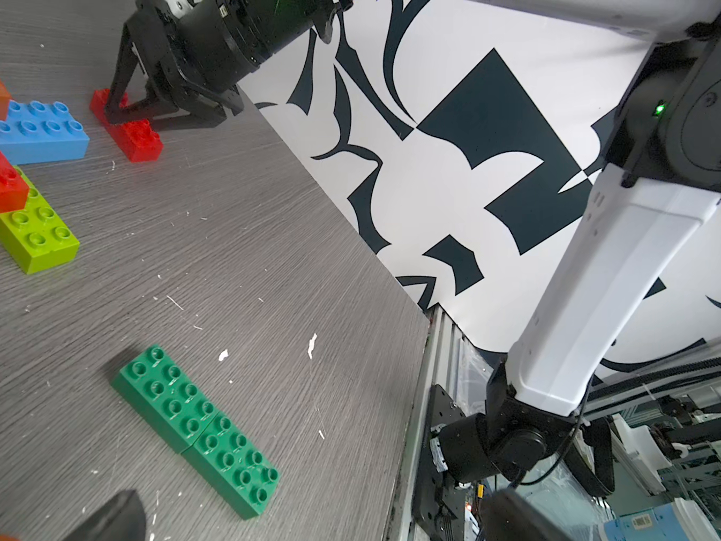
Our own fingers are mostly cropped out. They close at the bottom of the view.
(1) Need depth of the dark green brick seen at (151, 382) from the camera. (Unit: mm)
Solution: ~231 millimeters
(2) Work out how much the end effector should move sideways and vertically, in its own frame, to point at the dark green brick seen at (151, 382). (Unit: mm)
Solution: left 101 millimeters; down 56 millimeters
